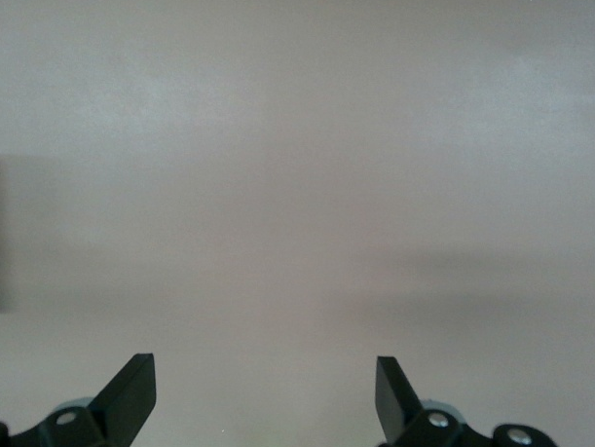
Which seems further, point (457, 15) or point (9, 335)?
point (9, 335)

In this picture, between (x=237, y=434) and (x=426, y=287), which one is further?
(x=237, y=434)

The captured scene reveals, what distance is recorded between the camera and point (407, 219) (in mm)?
574

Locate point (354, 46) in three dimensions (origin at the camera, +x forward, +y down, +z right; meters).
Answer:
(0.537, -0.252, 0.082)

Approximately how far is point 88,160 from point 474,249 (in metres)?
0.606

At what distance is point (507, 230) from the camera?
574 millimetres

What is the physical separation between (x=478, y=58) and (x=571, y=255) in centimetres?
33.1

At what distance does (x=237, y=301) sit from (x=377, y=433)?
12.94 inches

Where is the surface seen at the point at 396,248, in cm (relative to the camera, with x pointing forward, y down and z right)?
(58.1, 3.9, 15.3)

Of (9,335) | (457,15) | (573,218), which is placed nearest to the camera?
(457,15)

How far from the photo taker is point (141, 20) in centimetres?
53.6

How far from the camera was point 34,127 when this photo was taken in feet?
1.838

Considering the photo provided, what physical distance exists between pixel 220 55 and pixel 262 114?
0.336 feet

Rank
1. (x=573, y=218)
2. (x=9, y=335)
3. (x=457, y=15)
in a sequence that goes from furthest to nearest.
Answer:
(x=9, y=335) → (x=573, y=218) → (x=457, y=15)

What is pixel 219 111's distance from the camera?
1.816 feet

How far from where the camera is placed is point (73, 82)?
55.0cm

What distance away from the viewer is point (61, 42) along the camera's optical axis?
54.2 cm

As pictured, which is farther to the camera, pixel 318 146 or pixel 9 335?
pixel 9 335

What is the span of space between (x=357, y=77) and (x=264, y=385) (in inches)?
19.84

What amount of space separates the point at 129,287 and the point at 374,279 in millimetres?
390

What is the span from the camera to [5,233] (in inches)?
23.06

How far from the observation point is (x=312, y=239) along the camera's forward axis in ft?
1.904

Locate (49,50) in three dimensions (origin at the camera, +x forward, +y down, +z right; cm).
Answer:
(54.4, -25.3, -36.2)
